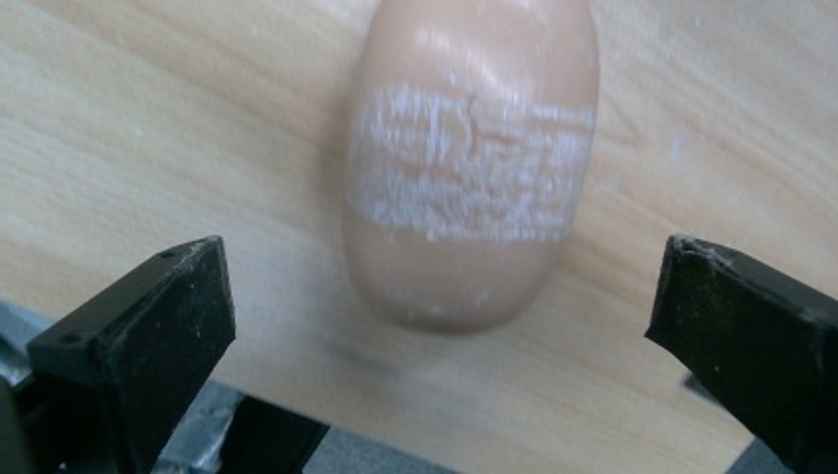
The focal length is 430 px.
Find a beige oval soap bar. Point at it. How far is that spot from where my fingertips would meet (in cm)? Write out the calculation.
Where the fingertips would meet: at (452, 261), depth ≈ 11.2 cm
Beige oval soap bar: at (479, 91), depth ≈ 8.8 cm
Forward = object depth - fingertip depth = 8.8 - 11.2 = -2.4 cm
Right of the fingertips ≈ 0.4 cm
Down from the fingertips ≈ -3.6 cm
Distance = √(forward² + right² + down²) = √((-2.4)² + 0.4² + (-3.6)²) = 4.3 cm
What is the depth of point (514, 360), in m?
0.137
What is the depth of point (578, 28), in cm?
9.2
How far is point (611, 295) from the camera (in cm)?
13.3
